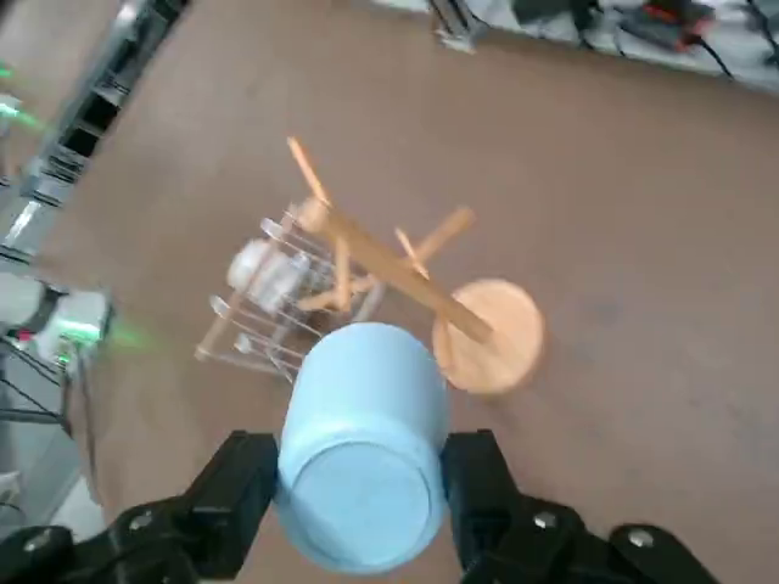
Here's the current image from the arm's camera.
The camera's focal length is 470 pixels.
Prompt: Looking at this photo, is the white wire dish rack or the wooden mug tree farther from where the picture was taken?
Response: the white wire dish rack

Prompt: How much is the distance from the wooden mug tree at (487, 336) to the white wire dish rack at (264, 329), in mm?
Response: 431 millimeters

